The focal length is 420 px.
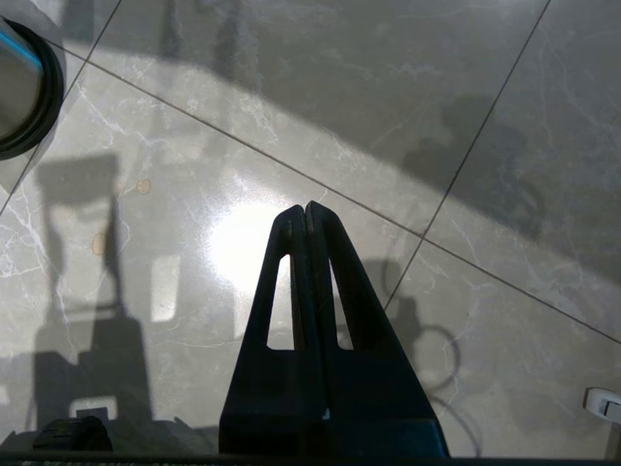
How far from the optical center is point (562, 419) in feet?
2.010

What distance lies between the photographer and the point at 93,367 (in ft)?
1.968

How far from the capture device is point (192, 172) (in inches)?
24.51

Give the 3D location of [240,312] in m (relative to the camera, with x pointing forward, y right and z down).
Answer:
(0.614, -0.106, 0.119)

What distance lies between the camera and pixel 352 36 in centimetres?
64.2

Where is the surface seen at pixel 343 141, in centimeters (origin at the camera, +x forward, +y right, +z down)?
(63.1, 4.9, -13.7)

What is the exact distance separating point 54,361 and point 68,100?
0.408m

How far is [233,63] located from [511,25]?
0.420 m

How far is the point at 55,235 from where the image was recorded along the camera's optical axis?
0.610 meters

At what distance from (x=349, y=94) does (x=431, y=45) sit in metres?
0.144

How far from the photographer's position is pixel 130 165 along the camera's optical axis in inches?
24.42

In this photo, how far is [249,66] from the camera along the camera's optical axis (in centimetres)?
63.5

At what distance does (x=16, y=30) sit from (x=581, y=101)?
0.860 metres

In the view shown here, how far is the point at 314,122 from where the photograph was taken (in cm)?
63.2

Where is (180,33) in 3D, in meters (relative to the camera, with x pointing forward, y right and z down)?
(0.634, -0.203, -0.312)

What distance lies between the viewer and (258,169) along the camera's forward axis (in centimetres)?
62.5

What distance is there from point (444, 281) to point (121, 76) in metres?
0.581

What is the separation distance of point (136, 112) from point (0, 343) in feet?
1.366
